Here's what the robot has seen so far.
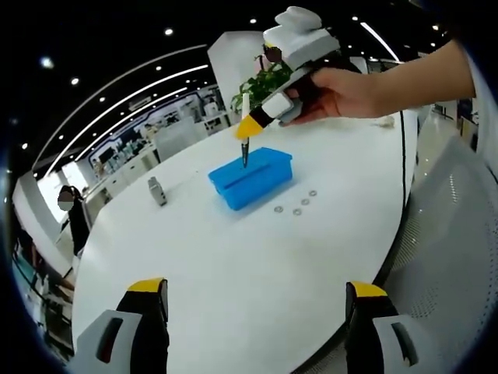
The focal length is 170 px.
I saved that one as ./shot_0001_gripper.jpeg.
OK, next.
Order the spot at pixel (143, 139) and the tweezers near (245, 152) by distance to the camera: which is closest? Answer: The tweezers near (245, 152)
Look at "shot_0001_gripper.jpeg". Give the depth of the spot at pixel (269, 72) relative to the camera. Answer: 54.1 centimetres
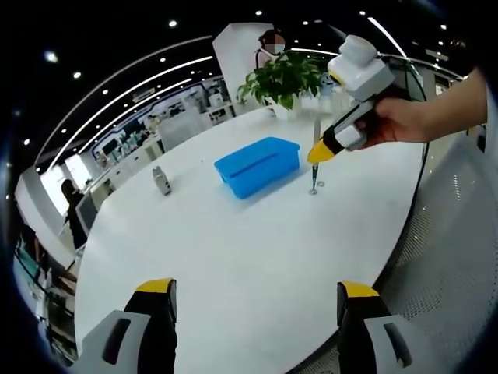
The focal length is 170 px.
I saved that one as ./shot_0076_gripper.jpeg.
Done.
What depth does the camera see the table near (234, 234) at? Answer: 26.2 centimetres
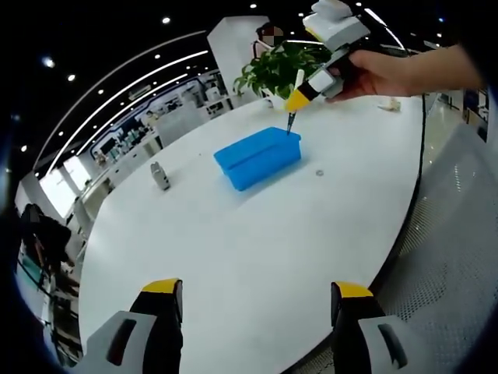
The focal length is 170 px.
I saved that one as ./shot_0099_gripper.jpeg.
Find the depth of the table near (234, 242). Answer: 23.7 centimetres
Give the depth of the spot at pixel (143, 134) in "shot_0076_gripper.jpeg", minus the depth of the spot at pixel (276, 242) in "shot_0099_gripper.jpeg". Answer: 352.5 centimetres
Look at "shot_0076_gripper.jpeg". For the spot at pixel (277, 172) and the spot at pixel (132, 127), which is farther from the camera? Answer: The spot at pixel (132, 127)
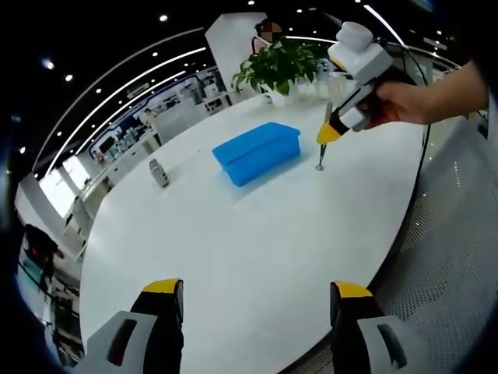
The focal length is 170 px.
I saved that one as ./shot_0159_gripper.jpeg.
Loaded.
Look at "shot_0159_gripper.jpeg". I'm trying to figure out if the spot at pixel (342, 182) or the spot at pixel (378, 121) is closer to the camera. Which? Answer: The spot at pixel (378, 121)
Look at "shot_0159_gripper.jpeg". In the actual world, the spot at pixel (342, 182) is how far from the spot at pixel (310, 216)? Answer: 8.7 centimetres
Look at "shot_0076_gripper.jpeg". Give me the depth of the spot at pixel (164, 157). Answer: 83.2 centimetres
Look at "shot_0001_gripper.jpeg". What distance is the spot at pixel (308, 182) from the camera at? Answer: 33.8 centimetres
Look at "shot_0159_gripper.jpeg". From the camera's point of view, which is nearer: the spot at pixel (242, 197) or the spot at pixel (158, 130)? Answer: The spot at pixel (242, 197)
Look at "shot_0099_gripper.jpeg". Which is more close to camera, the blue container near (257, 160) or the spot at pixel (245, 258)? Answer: The spot at pixel (245, 258)
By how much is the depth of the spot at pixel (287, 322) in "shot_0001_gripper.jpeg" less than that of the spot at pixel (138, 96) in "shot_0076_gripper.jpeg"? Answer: 296.6 centimetres
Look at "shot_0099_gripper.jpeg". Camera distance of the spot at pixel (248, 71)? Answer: 57.3 centimetres
